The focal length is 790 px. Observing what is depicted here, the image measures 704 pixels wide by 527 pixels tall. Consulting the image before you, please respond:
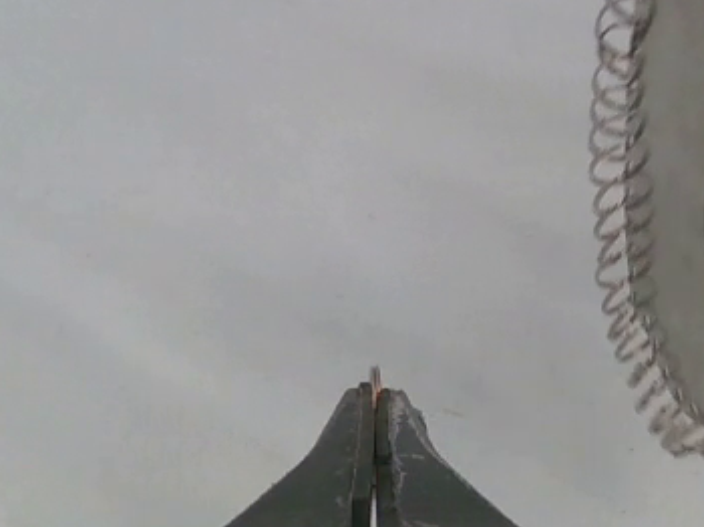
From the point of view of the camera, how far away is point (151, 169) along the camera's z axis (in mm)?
516

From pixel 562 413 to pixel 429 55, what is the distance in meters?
0.257

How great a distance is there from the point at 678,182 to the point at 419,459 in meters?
0.187

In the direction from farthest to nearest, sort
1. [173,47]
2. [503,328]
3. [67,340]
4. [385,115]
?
[173,47] > [385,115] > [67,340] > [503,328]

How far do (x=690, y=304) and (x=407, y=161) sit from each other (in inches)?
9.98

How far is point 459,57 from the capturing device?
0.527m

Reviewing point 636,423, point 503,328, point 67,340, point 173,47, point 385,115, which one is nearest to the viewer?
point 636,423

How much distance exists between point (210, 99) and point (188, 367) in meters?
0.190

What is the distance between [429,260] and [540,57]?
0.544 ft

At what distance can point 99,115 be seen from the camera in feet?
1.778

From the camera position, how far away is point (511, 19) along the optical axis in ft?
1.764

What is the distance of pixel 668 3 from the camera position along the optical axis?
0.233m

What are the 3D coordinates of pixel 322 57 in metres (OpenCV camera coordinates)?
(-0.019, -0.139, 0.542)

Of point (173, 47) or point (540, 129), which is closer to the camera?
point (540, 129)

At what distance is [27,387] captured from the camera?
1.491 feet

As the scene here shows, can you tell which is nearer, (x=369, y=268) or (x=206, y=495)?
(x=206, y=495)

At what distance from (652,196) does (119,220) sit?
0.342m

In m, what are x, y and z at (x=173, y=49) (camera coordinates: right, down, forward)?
(-0.123, -0.148, 0.561)

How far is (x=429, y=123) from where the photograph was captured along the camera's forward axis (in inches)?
19.91

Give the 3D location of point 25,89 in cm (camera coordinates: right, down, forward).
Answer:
(-22.7, -12.0, 56.1)

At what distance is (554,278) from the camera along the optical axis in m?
0.444

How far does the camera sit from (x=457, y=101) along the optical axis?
0.511 m
